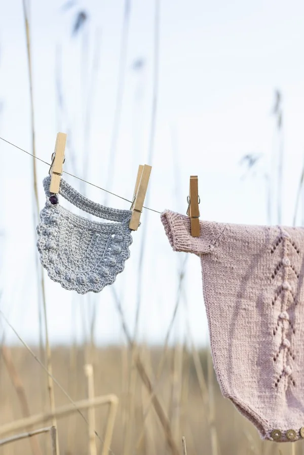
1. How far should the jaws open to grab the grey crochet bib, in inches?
4.4
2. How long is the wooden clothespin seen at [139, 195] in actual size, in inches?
2.9
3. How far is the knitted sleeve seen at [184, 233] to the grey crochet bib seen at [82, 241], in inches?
4.5
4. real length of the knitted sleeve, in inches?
2.5
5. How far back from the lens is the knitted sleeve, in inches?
31.1
